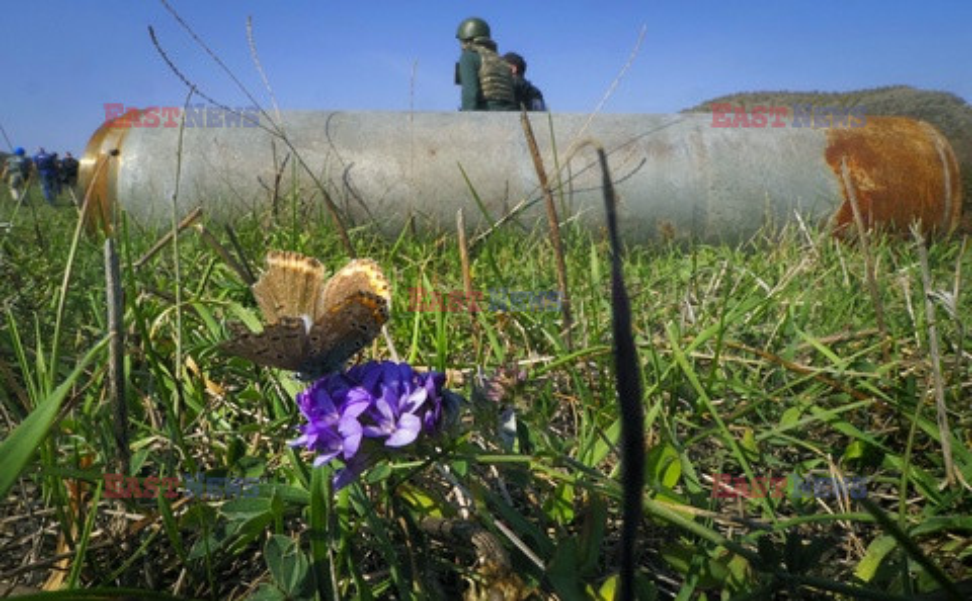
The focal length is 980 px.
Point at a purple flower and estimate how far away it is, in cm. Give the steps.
Location: (369, 413)
Edge pixels: (292, 442), (444, 383)
Span in pixels = sqrt((444 - 292)^2 + (442 - 383)^2) = 163 px
True span ≈ 2.4 cm
Depth = focal length * true span / span in pixels = 980 * 2.4 / 163 = 14.4 cm
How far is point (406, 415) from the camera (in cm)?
14.7
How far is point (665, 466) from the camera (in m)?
0.167
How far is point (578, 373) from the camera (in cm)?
19.0
